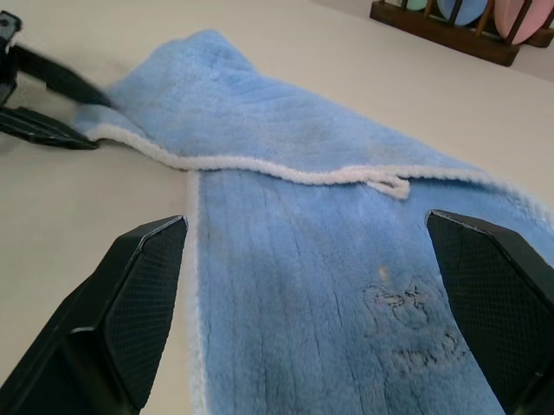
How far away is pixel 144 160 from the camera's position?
0.807 ft

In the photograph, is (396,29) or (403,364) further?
(396,29)

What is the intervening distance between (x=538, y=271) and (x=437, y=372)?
10.0 centimetres

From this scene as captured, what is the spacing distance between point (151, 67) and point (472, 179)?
0.974 feet

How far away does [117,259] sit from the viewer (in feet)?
0.227

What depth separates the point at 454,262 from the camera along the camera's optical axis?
0.088 meters

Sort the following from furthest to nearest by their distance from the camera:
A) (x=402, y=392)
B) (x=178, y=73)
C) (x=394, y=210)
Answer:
(x=178, y=73) → (x=394, y=210) → (x=402, y=392)

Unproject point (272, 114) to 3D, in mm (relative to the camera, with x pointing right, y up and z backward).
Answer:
(0, 78, -288)

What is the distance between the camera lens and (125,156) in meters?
0.248

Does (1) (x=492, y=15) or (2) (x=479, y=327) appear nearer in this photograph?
(2) (x=479, y=327)

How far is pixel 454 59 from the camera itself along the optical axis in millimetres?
397

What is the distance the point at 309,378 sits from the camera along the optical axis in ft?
0.467

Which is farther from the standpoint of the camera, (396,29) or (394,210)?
(396,29)

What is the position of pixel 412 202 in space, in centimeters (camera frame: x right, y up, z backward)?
(8.9, 0.3, -21.6)

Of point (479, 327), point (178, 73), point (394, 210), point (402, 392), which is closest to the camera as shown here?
point (479, 327)

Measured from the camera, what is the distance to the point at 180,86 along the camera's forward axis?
0.310m

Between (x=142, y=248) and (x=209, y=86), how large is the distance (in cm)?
26.9

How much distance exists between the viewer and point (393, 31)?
0.463 metres

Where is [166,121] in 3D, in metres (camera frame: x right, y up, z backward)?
(-0.085, 0.069, -0.274)

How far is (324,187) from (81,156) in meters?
0.175

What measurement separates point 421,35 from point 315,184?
0.344m

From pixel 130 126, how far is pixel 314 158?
0.466 ft

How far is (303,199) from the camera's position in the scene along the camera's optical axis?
0.219 m
